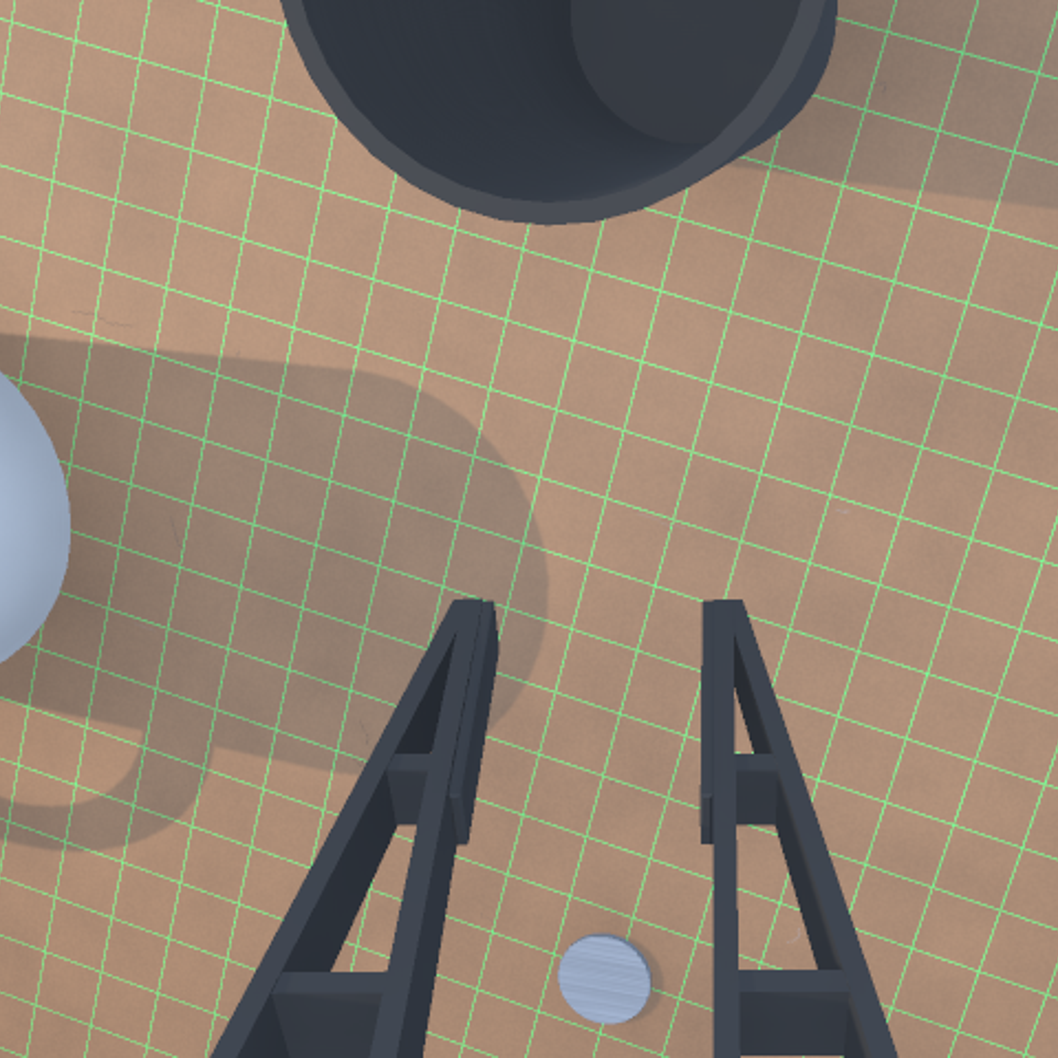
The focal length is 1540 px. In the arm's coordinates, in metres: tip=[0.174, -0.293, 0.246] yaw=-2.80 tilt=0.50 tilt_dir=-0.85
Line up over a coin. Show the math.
Coin: at (605, 977)
Spot straight below the gripper: (827, 402)
Offset right in the image ≈ -0.046 m
Offset up in the image ≈ -0.126 m
Image right, in the arm's axes = (cos(yaw), sin(yaw)) = (cos(-2.80), sin(-2.80)) = (-0.942, -0.335)
Image up, in the arm's axes = (-sin(yaw), cos(yaw)) = (0.335, -0.942)
Move = offset right × image right + offset up × image up = -0.046 × (-0.942, -0.335) + (-0.126) × (0.335, -0.942) = (0.001, 0.134) m
Goal = tip + move = (0.174, -0.293) + (0.001, 0.134) = (0.175, -0.159) m
Distance to move = √(0.001² + 0.134²) = 0.134 m
Lined up before the move (within 0.02 m)? 0.134 ≥ 0.02, so no
